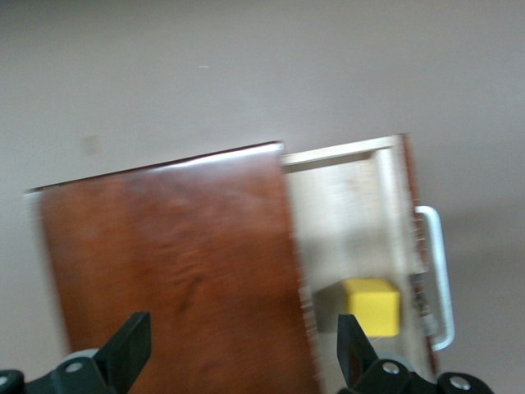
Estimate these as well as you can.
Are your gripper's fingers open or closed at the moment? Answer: My gripper is open, with its two fingers spread apart.
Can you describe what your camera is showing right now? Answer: A slightly blurry view shows a brown wooden cabinet with its light-coloured drawer pulled out, a yellow block inside the drawer, and two black gripper fingers at the bottom edge.
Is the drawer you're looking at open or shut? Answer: The drawer is open.
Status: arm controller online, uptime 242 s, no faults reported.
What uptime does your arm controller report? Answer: 242 s
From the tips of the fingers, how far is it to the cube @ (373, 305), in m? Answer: ~0.221 metres
